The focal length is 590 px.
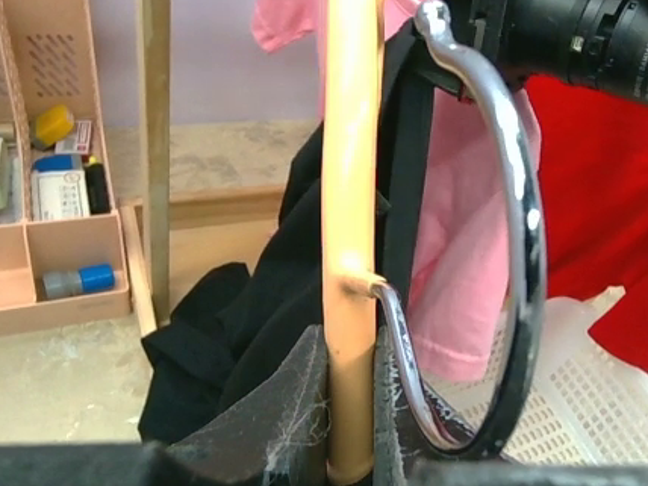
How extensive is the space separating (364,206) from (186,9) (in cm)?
71.4

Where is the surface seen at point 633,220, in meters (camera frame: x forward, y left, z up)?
(0.531, -0.295, 0.022)

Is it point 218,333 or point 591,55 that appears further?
point 218,333

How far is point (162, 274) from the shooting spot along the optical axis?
586 millimetres

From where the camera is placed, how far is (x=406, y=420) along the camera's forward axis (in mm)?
87

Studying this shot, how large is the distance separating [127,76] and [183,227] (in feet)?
0.754

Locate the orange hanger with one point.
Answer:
(352, 99)

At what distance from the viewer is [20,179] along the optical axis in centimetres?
64.7

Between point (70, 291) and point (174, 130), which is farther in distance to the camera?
point (174, 130)

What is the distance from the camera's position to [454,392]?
0.609m

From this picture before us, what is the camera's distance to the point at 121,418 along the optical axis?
56.7cm

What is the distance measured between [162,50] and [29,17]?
38.4cm

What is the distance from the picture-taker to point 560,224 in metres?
0.611

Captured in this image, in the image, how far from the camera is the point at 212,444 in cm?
8.0

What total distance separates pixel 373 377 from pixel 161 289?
525 mm

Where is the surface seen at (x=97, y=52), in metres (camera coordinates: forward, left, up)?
(0.764, 0.280, 0.238)

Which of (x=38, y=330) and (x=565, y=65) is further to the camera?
(x=38, y=330)

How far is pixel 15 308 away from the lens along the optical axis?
22.88 inches
